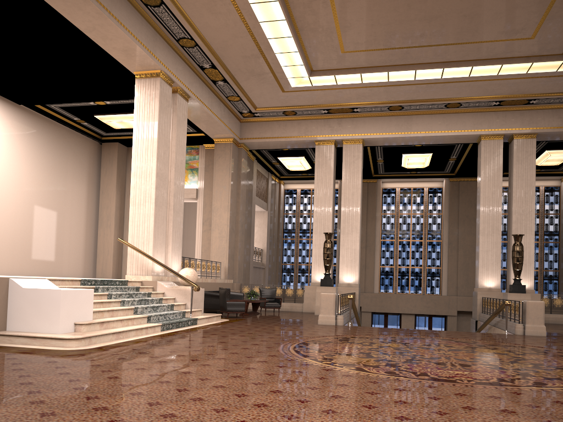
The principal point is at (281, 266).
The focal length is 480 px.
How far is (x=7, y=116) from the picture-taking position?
1478 centimetres

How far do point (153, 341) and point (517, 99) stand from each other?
46.3 ft

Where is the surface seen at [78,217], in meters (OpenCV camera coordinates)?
(-7.64, -1.85, 18.22)

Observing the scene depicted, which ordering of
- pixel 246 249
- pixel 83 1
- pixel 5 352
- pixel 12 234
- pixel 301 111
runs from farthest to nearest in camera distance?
pixel 246 249 → pixel 301 111 → pixel 12 234 → pixel 83 1 → pixel 5 352

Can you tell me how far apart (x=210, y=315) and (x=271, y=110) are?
347 inches

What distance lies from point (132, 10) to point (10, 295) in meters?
7.13

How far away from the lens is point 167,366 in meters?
5.64

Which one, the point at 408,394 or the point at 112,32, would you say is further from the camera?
the point at 112,32

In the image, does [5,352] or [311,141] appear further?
[311,141]

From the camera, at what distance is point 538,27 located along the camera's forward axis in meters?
11.8

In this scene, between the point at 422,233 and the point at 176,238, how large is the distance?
14.5 m

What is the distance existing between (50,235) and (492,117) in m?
15.7

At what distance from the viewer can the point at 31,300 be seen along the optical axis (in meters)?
7.34

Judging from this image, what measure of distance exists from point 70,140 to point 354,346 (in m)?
14.4

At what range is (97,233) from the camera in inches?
763

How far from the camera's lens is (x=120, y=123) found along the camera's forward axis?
54.6ft

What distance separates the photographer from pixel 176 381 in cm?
483

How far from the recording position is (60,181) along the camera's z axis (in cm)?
1721

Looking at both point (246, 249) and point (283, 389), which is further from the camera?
point (246, 249)

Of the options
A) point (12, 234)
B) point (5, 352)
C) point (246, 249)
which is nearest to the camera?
point (5, 352)

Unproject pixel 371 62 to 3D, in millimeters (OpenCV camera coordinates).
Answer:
(2583, -5856, 13919)

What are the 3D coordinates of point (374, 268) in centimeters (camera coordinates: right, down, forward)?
(462, 12, 2400)

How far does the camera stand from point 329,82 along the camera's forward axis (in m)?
15.1
